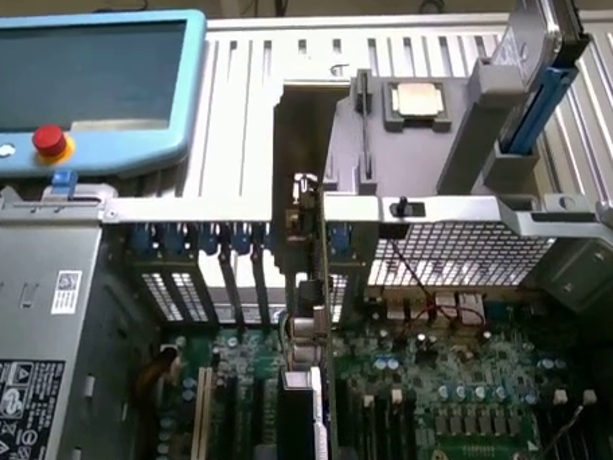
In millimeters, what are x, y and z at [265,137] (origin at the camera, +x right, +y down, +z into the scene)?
(-43, -95, 553)

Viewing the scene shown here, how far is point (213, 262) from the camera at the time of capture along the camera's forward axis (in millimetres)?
334

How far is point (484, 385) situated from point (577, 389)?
0.07 m

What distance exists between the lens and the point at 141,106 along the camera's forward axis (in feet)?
1.72

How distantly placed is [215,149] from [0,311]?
1.018 feet

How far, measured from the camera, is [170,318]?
406 mm

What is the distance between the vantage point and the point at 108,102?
0.53 m

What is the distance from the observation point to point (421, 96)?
1.833ft

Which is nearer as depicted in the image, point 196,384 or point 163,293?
point 163,293

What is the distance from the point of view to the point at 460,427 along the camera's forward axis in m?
0.38

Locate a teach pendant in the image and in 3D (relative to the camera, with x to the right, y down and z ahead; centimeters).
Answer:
[50, 82], at (-27.0, -15.6, 54.5)

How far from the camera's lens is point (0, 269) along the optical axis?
28.1 cm

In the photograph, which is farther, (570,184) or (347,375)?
(570,184)

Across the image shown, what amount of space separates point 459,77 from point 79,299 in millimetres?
477

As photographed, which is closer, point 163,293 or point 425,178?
point 163,293

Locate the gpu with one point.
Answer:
(303, 459)

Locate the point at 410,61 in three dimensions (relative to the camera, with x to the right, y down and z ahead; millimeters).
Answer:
(116, -189, 616)

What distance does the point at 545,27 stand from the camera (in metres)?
0.42

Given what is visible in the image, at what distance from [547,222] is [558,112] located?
30.8cm
